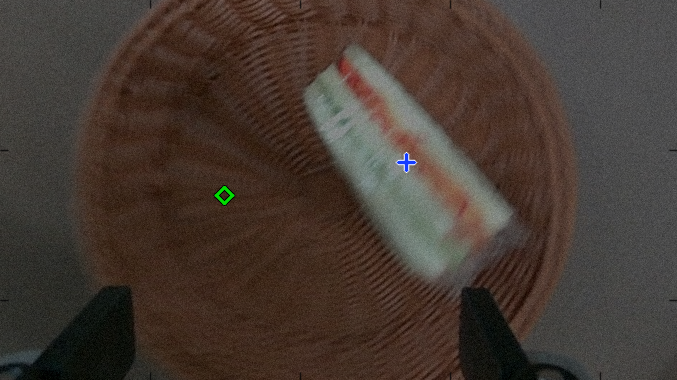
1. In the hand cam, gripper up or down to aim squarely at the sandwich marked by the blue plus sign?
up
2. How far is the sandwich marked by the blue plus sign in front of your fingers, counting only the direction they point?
109 millimeters
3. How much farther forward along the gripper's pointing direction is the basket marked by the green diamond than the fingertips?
203 millimeters
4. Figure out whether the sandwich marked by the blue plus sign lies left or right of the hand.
right
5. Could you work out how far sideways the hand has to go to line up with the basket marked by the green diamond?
65 millimeters left
